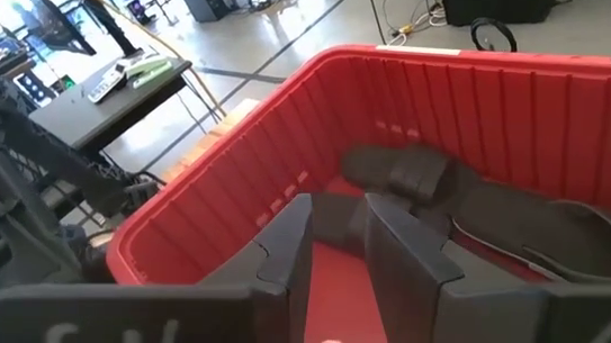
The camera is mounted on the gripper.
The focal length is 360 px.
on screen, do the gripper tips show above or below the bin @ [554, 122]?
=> below
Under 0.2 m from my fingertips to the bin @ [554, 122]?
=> no
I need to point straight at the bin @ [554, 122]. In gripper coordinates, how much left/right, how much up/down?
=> 0.236 m right / 0.051 m down
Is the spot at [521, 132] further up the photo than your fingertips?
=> yes
